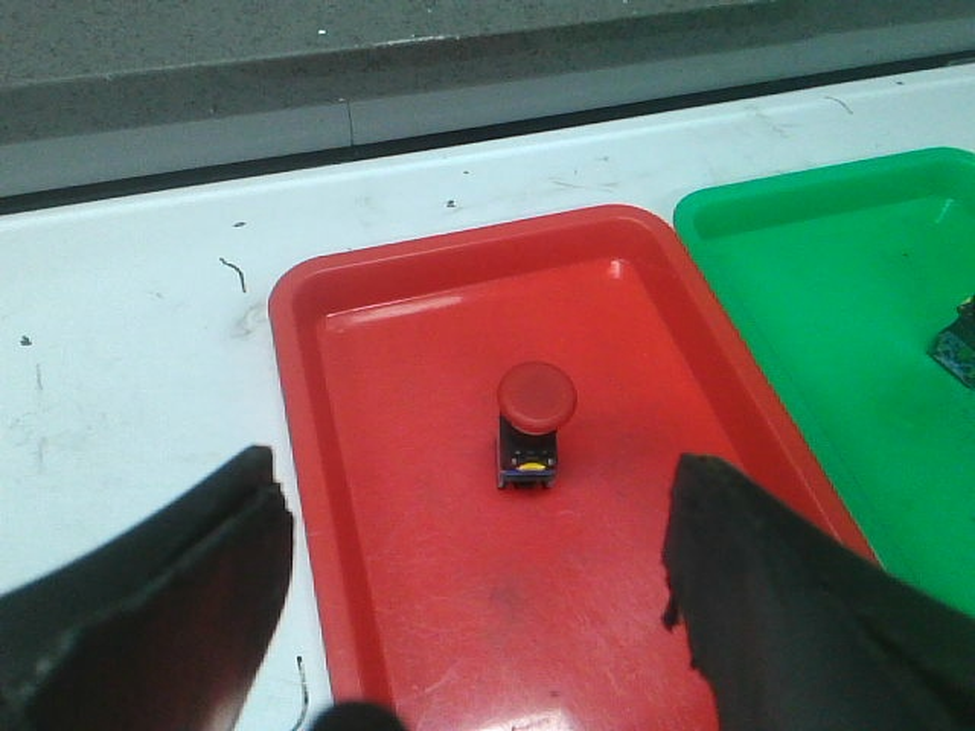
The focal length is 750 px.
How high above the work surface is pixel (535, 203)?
0.000 metres
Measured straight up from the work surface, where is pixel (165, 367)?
0.000 metres
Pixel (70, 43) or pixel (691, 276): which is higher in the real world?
pixel (70, 43)
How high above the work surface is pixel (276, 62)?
0.092 metres
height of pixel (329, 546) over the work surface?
0.026 metres
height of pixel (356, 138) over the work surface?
0.017 metres
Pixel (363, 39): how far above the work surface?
0.096 metres
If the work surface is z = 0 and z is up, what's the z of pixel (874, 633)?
0.305 metres
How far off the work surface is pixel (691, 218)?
0.022 metres
